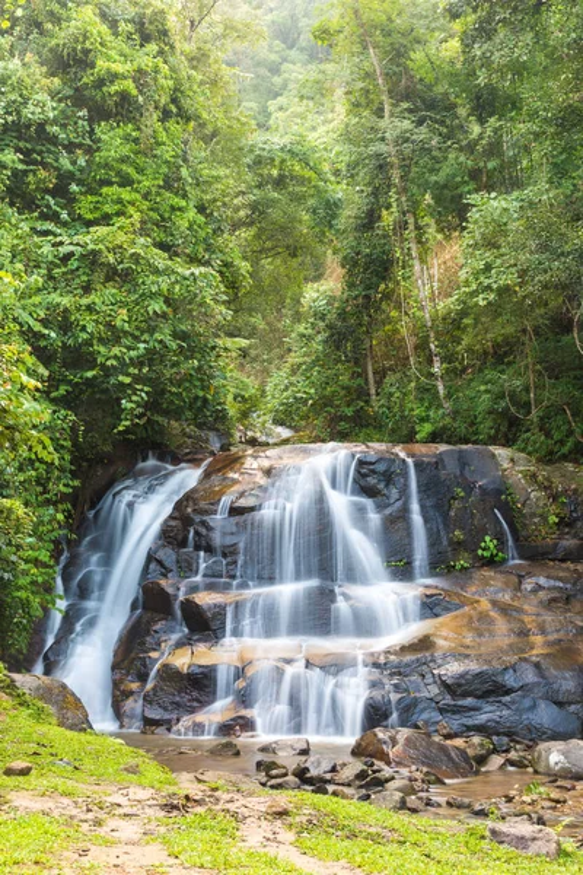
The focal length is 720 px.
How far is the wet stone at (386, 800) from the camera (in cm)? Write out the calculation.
Endpoints: (371, 798), (406, 803)
True size ≈ 33.3 cm
Size in the image = √((406 − 371)² + (803 − 798)²) = 35 px
Depth = focal length × true size / size in the image = 720 × 33.3 / 35 = 685.0 cm
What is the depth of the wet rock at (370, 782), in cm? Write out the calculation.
Endpoints: (359, 785), (387, 780)
True size ≈ 28.8 cm
Size in the image = √((387 − 359)² + (785 − 780)²) = 28 px
Depth = focal length × true size / size in the image = 720 × 28.8 / 28 = 740.6 cm
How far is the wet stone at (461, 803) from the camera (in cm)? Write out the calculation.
Endpoints: (445, 800), (473, 806)
True size ≈ 27.7 cm
Size in the image = √((473 − 445)² + (806 − 800)²) = 29 px
Depth = focal length × true size / size in the image = 720 × 27.7 / 29 = 687.7 cm
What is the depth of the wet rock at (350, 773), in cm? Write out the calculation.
Endpoints: (335, 784), (365, 766)
True size ≈ 37.2 cm
Size in the image = √((365 − 335)² + (784 − 766)²) = 35 px
Depth = focal length × true size / size in the image = 720 × 37.2 / 35 = 765.3 cm
